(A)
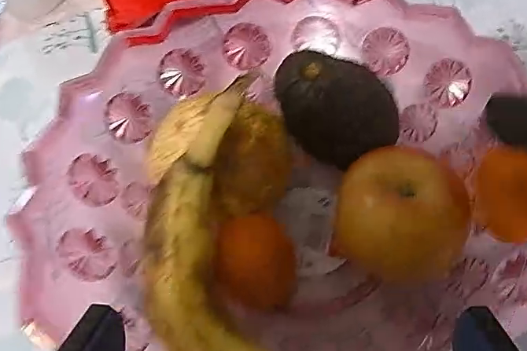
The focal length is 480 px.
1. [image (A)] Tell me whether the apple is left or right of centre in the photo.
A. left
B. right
B. right
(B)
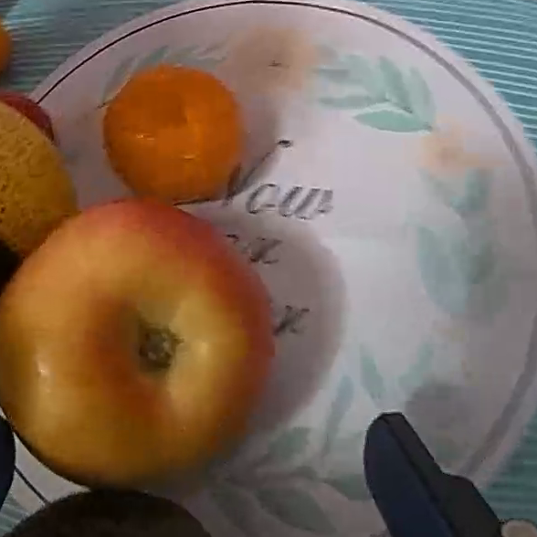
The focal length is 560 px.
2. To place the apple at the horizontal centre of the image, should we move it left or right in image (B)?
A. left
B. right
B. right
